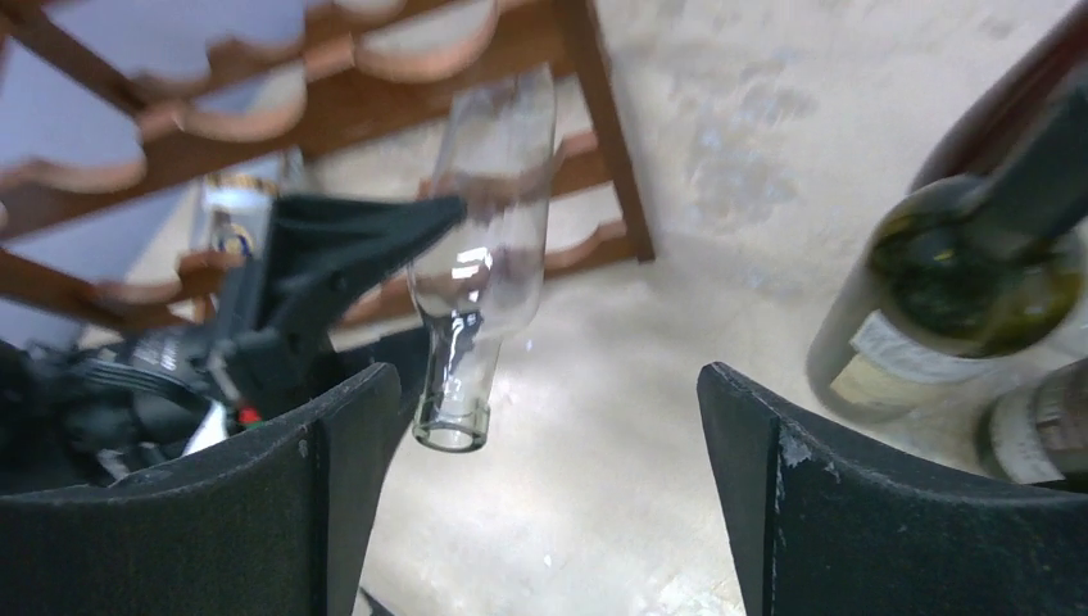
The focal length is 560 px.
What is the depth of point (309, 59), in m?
0.25
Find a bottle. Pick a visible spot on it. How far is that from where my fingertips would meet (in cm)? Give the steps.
Where the fingertips would meet: pixel (548, 374), depth ≈ 15.0 cm
Bottle: pixel (965, 281), depth ≈ 20.0 cm
Forward = object depth - fingertip depth = 20.0 - 15.0 = 5.0 cm
Right of the fingertips ≈ 15.1 cm
Down from the fingertips ≈ -2.8 cm
Total distance = sqrt(forward^2 + right^2 + down^2) = sqrt(5.0^2 + 15.1^2 + (-2.8)^2) = 16.2 cm
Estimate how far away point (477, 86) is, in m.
0.27
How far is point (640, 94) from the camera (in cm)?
51.5
